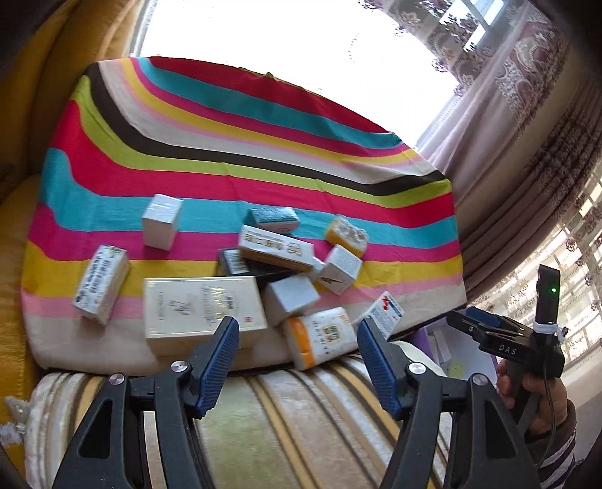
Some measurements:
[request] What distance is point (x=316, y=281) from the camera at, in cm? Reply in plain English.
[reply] From where the picture was taken, point (x=316, y=281) is about 29.8 cm away.
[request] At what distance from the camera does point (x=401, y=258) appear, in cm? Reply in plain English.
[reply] The camera sees point (x=401, y=258) at a depth of 43.3 cm.
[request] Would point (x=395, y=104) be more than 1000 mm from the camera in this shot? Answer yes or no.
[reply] No
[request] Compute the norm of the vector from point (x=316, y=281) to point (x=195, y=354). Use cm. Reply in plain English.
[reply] Taking depth into account, point (x=316, y=281) and point (x=195, y=354) are 22.5 cm apart.
